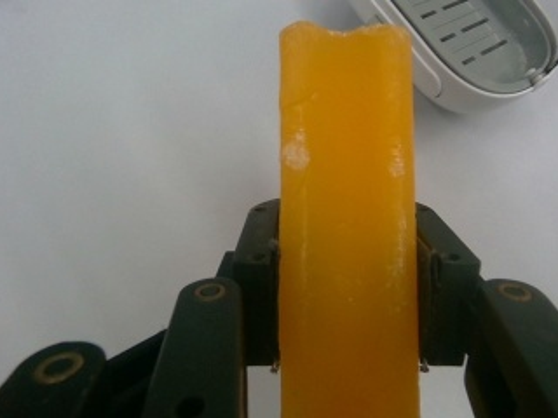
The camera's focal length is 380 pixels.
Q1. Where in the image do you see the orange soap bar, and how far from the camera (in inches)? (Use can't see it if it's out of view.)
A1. <347, 216>, 3.2 inches

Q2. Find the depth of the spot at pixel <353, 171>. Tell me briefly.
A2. The spot at pixel <353, 171> sits about 3.2 inches away.

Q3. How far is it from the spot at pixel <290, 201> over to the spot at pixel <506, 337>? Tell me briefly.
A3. Best guess: 1.9 inches.

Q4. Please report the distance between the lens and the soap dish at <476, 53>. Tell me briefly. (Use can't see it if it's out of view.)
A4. Estimated at 7.4 inches.

